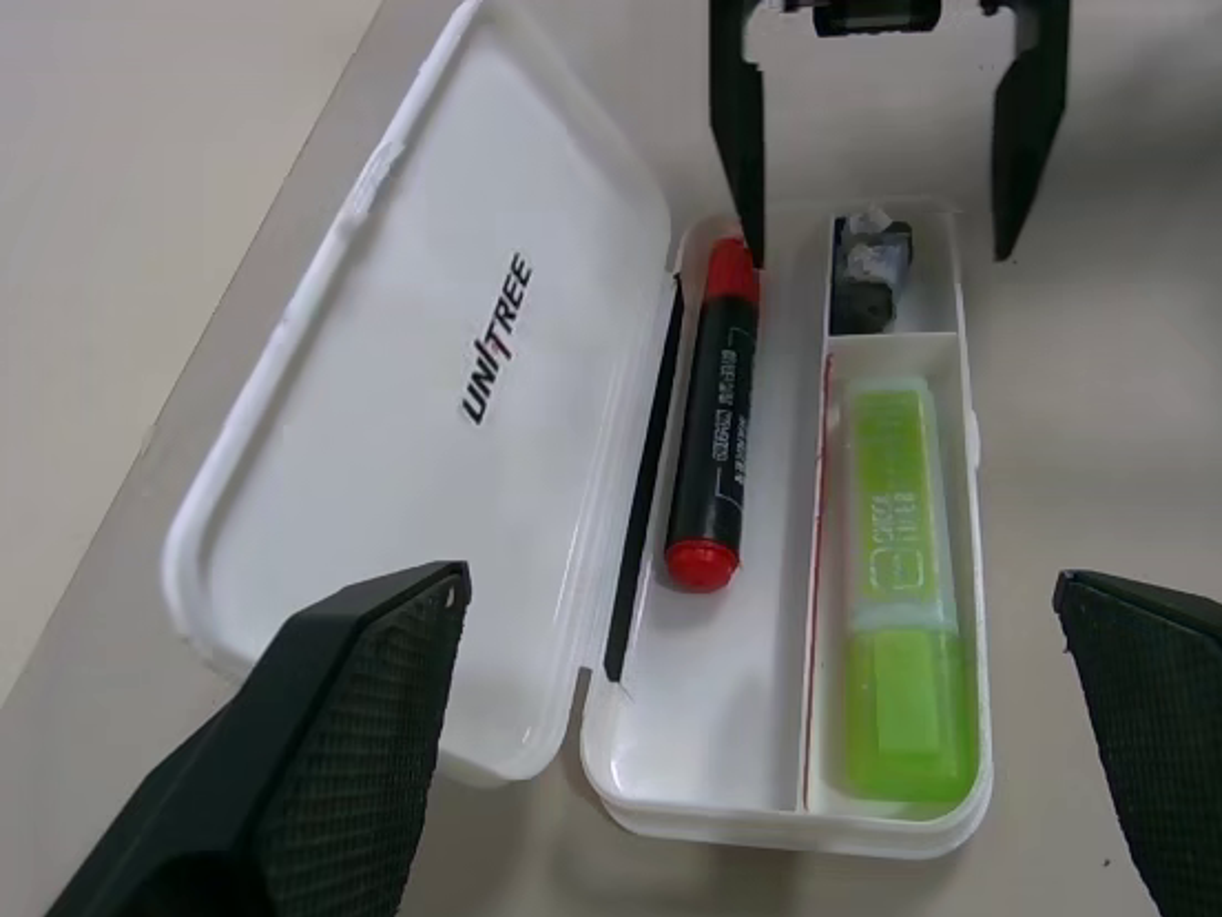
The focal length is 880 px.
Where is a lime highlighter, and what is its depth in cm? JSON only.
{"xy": [913, 720], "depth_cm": 18.6}
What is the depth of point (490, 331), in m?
0.20
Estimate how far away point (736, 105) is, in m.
0.22
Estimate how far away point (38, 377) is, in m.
0.37
